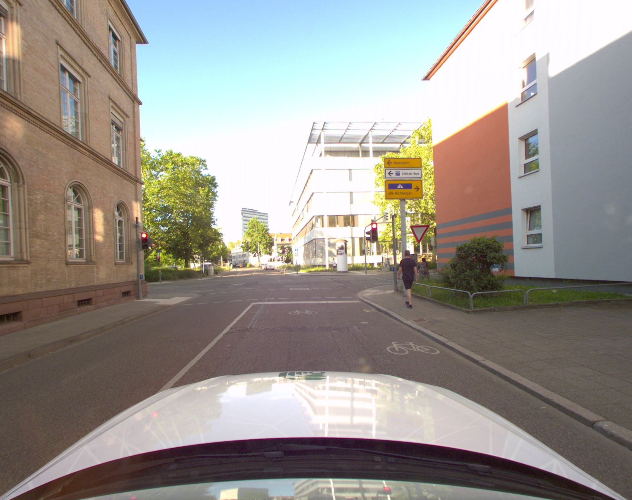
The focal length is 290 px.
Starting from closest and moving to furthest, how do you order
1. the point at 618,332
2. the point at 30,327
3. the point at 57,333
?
the point at 618,332, the point at 57,333, the point at 30,327

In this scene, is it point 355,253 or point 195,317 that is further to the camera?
point 355,253

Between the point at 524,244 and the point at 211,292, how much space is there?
50.5 feet

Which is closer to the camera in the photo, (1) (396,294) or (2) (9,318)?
(2) (9,318)

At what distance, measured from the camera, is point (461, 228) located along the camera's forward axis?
15.6 meters

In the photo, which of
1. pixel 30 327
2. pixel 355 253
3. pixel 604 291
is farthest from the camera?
pixel 355 253

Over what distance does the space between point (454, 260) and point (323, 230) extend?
38.0m

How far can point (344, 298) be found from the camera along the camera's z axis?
12.4 m

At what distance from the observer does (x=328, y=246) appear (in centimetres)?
4769

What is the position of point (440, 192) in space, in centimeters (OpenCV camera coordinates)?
(712, -326, 1735)

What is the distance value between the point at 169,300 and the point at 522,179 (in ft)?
52.5

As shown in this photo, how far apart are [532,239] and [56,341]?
1561 cm

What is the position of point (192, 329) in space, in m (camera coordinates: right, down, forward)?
(-3.13, 1.97, 7.01)

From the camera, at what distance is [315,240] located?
4771 cm

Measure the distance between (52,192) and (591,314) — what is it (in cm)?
1470

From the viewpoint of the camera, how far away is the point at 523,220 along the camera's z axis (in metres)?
12.0

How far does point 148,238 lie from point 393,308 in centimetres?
1174

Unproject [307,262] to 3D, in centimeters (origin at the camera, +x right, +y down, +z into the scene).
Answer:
(-199, 256, 5824)

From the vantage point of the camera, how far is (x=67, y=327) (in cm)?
726

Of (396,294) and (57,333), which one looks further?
(396,294)

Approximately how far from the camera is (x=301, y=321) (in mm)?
7578

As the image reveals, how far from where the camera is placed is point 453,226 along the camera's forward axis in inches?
637

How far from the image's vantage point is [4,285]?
665 cm
